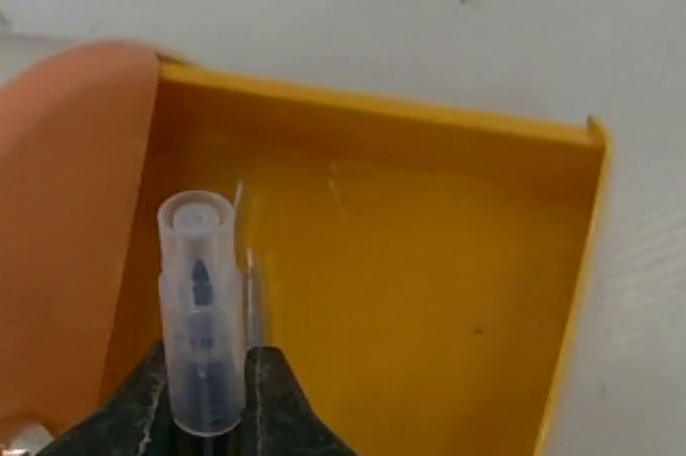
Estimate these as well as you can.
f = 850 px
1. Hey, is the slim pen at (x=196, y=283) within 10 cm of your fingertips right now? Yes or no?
Yes
